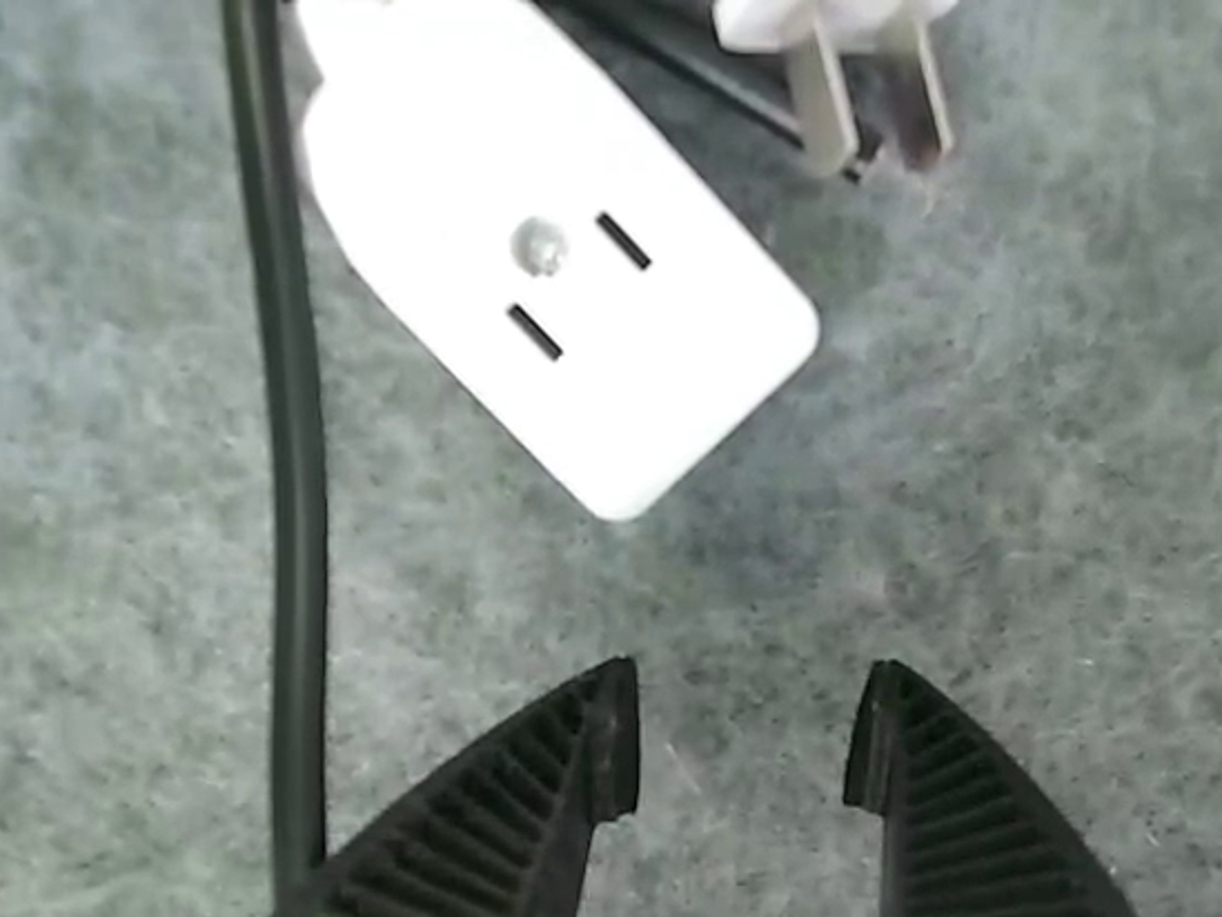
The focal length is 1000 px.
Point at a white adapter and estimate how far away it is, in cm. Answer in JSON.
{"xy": [495, 188], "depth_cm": 9.4}
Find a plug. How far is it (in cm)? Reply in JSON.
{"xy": [813, 32], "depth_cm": 9.8}
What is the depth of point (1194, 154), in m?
0.12
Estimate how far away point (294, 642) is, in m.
0.12
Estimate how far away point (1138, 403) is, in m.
0.12
